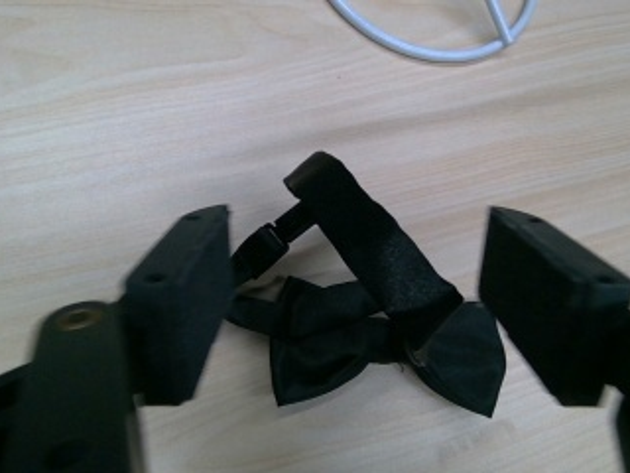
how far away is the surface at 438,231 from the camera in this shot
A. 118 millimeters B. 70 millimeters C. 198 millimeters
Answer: C
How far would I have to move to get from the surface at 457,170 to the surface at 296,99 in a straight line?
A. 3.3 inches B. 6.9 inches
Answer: A
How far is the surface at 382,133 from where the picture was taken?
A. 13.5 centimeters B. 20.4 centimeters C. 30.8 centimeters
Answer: B
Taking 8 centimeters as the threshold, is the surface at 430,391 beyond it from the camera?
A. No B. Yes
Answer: B
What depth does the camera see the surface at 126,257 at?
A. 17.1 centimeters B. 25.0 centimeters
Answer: A
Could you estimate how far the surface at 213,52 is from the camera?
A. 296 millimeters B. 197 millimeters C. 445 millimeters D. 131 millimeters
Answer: B
